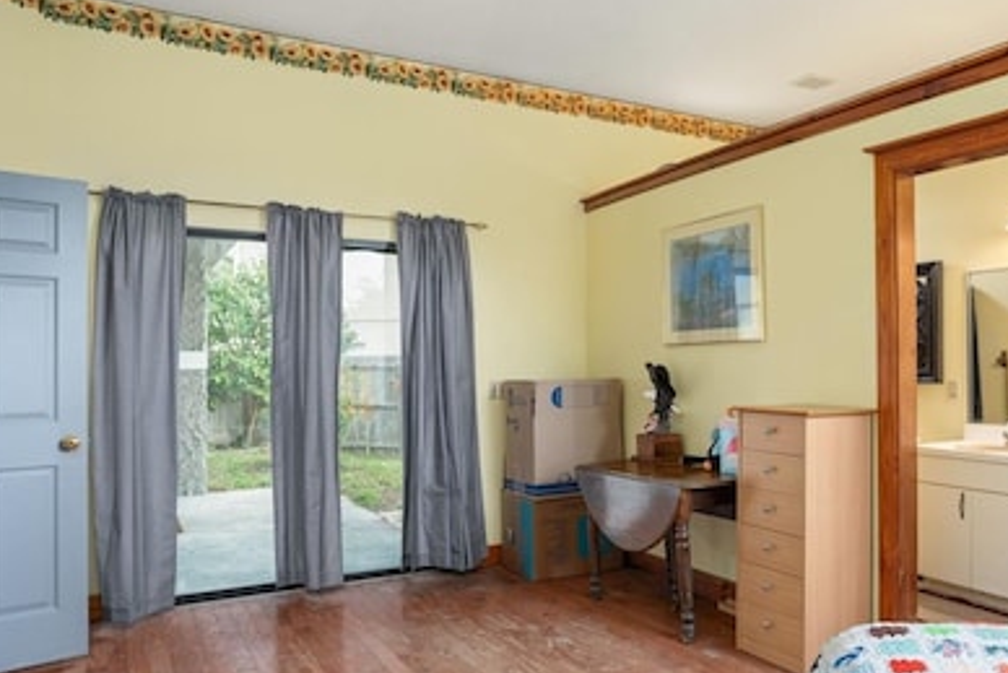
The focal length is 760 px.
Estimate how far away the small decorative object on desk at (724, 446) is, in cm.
357.4
